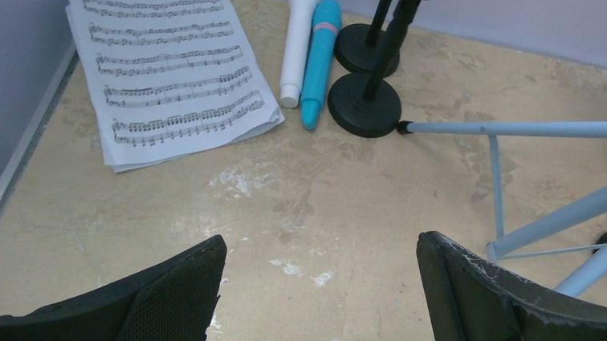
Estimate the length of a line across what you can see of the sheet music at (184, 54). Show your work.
True size ~ 20.9 cm
Endpoints: (86, 80), (247, 39)
Size in pixels = sqrt((247 - 86)**2 + (80 - 39)**2) = 166 px
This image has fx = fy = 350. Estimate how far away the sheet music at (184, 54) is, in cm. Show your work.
Depth = focal length * true size / size in pixels = 350 * 20.9 / 166 = 44.1 cm
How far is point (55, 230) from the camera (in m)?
0.34
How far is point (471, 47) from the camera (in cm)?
63.1
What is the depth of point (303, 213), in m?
0.41
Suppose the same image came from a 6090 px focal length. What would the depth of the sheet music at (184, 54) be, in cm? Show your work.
Depth = focal length * true size / size in pixels = 6090 * 20.9 / 166 = 766.8 cm
